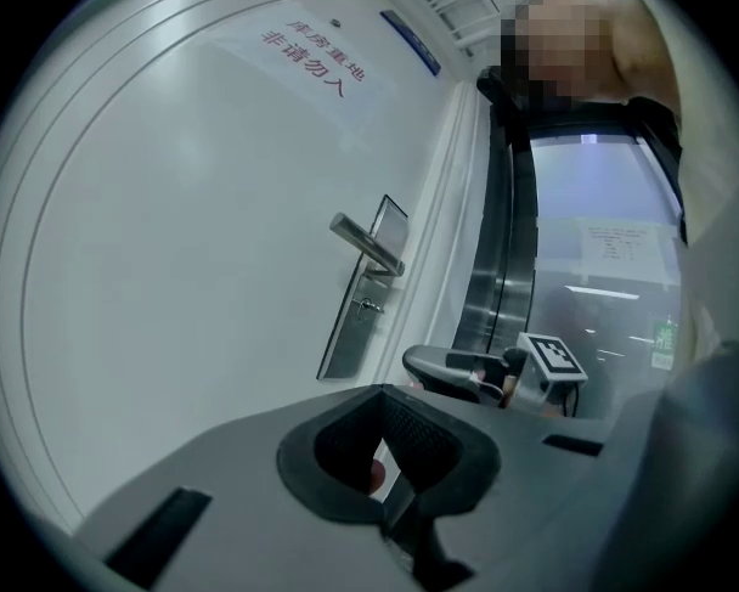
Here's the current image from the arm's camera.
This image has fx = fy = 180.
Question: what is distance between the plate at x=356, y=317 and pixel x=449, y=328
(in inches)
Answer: 11.8 inches

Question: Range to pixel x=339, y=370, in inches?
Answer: 11.0 inches

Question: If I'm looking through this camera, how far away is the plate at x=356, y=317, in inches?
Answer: 11.3 inches

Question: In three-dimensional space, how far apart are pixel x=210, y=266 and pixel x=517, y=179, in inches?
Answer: 42.5 inches

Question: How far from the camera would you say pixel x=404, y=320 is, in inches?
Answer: 12.8 inches

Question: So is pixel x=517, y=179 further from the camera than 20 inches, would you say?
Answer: Yes

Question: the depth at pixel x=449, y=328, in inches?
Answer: 18.3 inches

